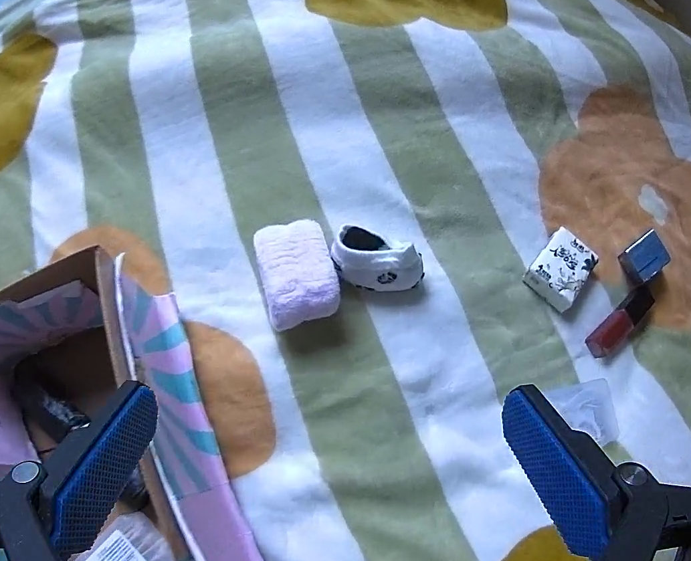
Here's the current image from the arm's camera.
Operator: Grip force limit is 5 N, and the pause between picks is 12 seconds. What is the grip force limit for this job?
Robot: The grip force limit is 5 N.
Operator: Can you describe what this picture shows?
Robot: A gripper with blue pads reaches over a striped, flowered blanket holding a fuzzy pale purple bundle, a small white shoe-like item, a few little items on the right and an open box on the left.
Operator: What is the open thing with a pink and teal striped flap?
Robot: A cardboard box
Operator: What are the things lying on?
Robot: They are lying on a soft blanket with green and white stripes and large flowers.
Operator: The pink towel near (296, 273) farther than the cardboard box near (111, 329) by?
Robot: 80 mm
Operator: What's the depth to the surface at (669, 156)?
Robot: 352 mm
